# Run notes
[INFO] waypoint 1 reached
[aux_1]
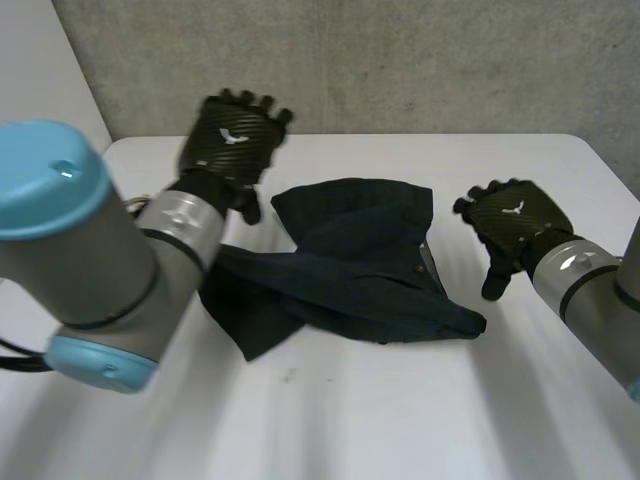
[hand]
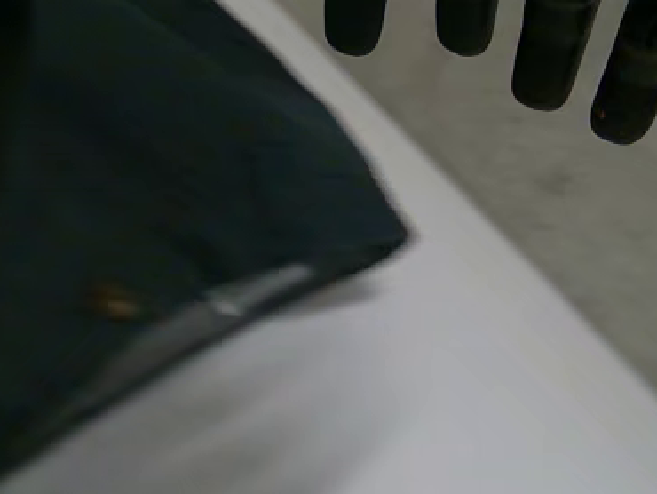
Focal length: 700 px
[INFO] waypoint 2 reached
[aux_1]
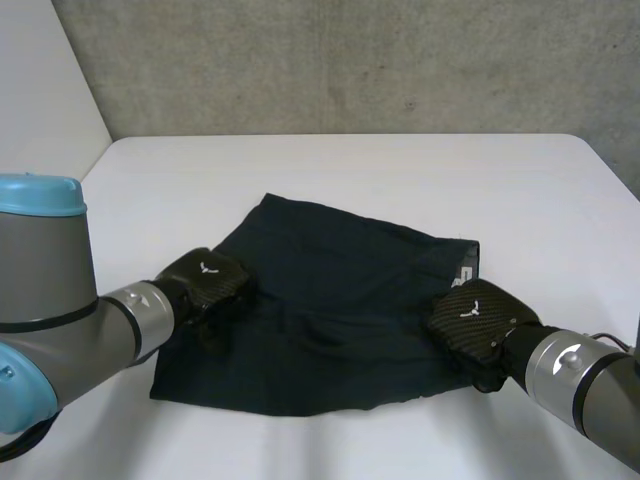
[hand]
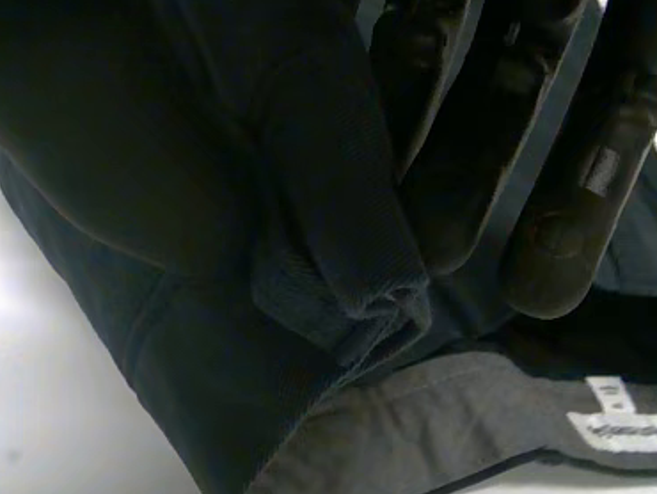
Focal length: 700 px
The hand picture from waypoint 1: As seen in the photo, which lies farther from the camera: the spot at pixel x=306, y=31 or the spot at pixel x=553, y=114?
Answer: The spot at pixel x=306, y=31
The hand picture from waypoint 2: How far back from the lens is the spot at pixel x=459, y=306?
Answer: 269 mm
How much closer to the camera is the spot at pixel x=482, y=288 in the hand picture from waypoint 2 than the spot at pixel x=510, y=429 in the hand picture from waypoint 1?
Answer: 149 mm
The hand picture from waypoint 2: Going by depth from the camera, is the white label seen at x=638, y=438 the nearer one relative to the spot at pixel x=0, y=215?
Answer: No
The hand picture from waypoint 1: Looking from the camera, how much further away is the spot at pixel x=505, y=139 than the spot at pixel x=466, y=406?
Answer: 278 mm
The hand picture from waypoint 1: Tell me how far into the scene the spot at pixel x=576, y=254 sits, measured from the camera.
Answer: 674 mm
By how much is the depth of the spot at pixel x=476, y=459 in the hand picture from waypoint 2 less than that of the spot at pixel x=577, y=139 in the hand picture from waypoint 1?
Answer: 426 mm
